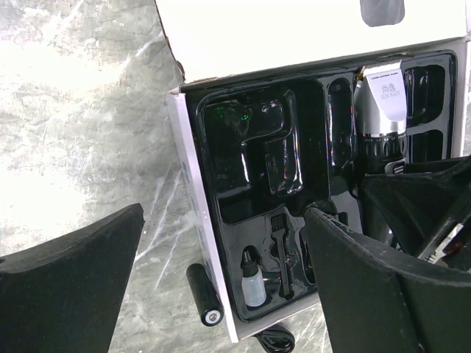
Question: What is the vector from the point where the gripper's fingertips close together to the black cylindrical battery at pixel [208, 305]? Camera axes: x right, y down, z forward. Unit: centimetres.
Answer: (-1.4, 8.0, 7.1)

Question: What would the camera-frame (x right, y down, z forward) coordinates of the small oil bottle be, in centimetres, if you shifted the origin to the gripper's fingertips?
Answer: (2.1, 6.7, 9.1)

